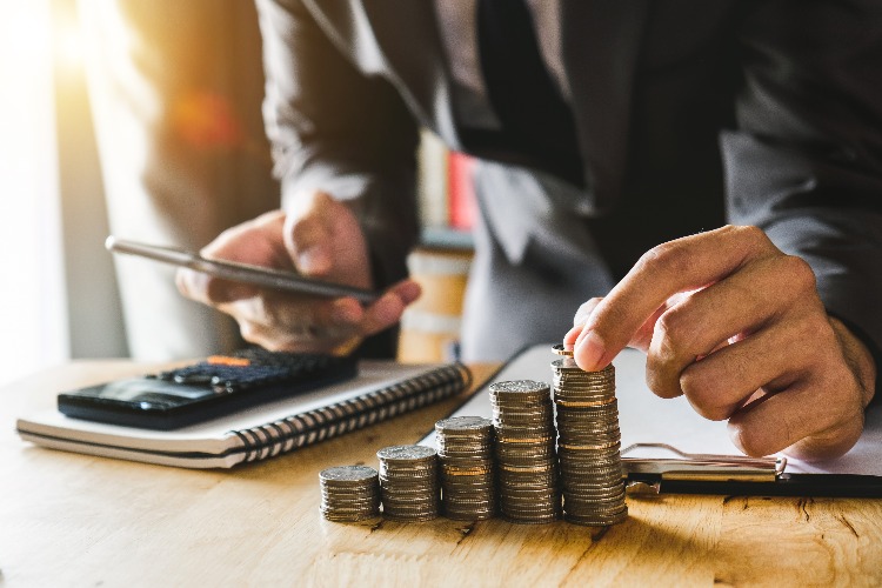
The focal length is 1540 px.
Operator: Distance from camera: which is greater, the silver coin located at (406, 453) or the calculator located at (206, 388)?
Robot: The calculator
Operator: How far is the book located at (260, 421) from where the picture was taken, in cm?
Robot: 68.8 centimetres
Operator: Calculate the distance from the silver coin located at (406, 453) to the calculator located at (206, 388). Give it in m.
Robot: 0.147 metres
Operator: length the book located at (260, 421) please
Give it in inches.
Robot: 7.9 inches
